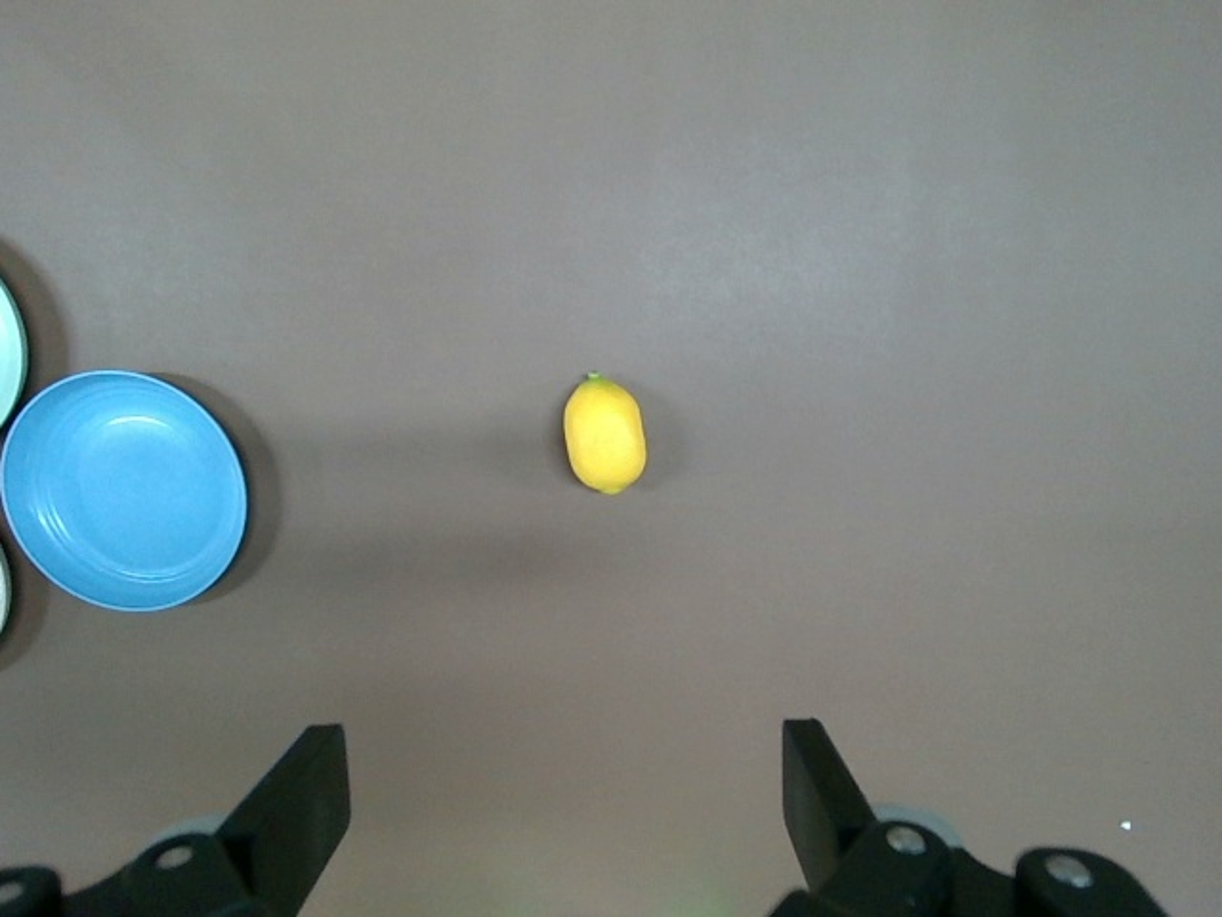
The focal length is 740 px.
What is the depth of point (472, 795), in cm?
65.4
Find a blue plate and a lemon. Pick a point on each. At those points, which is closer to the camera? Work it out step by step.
Blue plate: pixel (121, 476), depth ~ 59.9 cm
Lemon: pixel (604, 430), depth ~ 53.5 cm
Compare the depths: 53.5 < 59.9
Closer: lemon
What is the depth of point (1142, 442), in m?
0.59
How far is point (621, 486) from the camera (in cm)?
55.8
